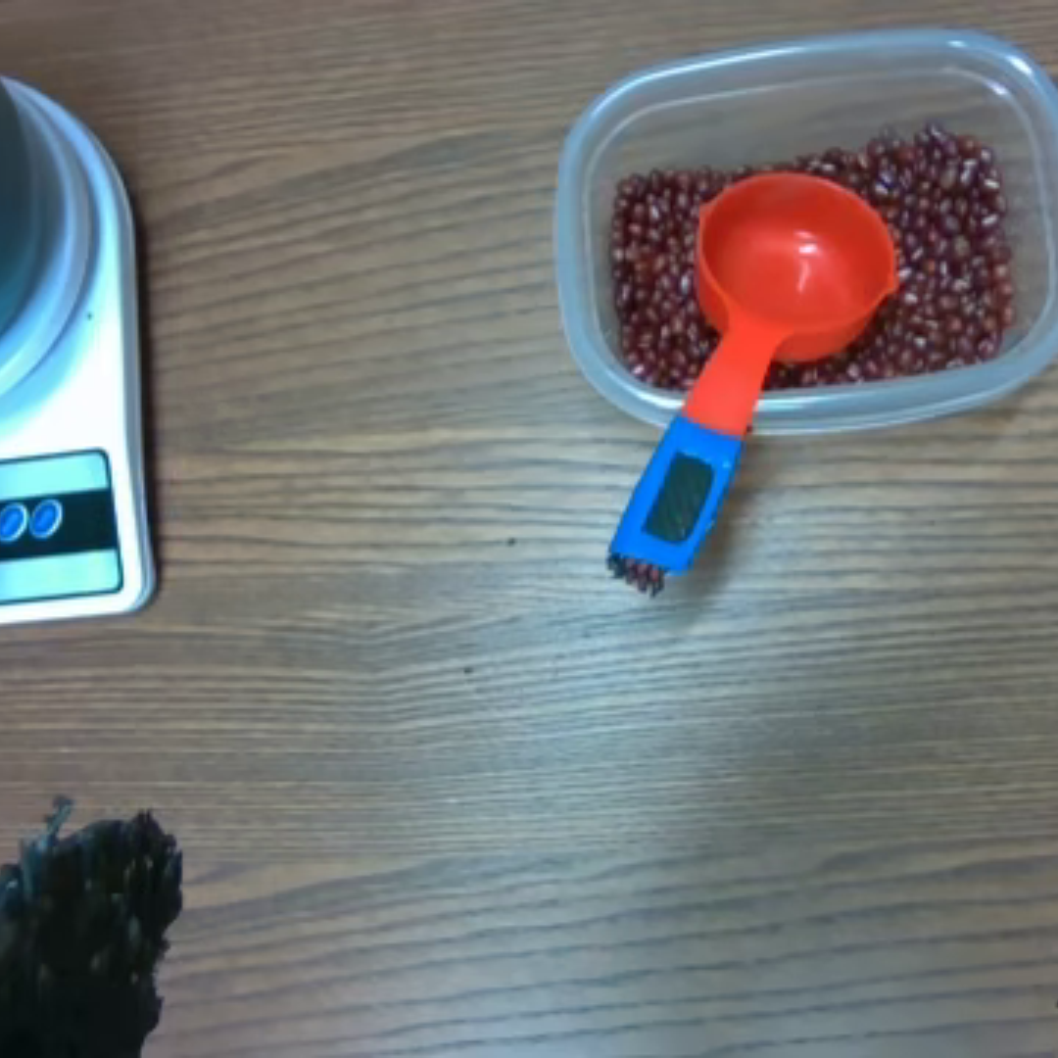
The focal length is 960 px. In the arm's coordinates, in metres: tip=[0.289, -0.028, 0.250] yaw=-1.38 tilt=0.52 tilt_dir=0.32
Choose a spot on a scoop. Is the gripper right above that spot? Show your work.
Scoop: at (792, 265)
Spot straight below the gripper: (699, 678)
Error right in the picture: about 0.033 m
Error up in the picture: about 0.145 m
Picture right, in the arm's axes = (cos(yaw), sin(yaw)) = (cos(-1.38), sin(-1.38)) = (0.190, -0.982)
Picture up, in the arm's axes = (-sin(yaw), cos(yaw)) = (0.982, 0.190)
Move = error right * picture right + error up * picture up = 0.033 * (0.190, -0.982) + 0.145 * (0.982, 0.190) = (0.149, -0.005) m
New position = tip + move = (0.289, -0.028) + (0.149, -0.005) = (0.438, -0.033) m
Distance to move = sqrt(0.149^2 + (-0.005)^2) = 0.149 m
Lined up (within 0.02 m)? 0.149 >= 0.02, so no
